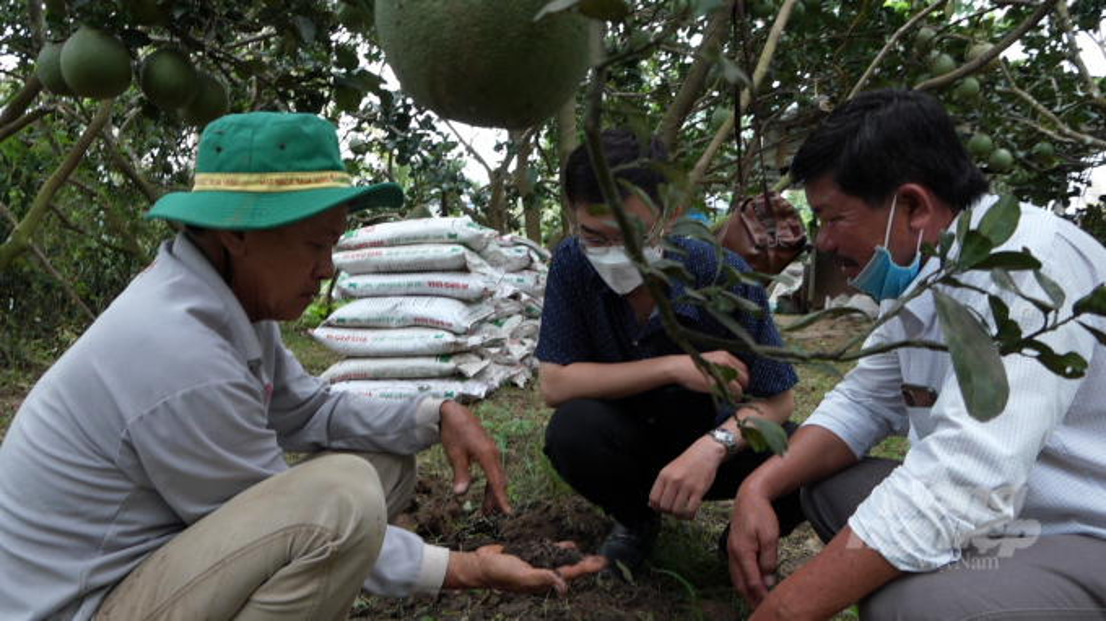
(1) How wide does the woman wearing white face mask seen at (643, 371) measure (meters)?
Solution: 0.48 metres
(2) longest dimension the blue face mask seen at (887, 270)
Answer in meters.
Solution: 0.17 metres
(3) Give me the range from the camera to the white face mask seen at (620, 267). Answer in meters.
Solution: 2.08 metres
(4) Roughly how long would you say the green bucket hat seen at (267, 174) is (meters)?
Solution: 0.38 metres
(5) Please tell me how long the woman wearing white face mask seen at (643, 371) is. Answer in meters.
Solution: 0.87 metres
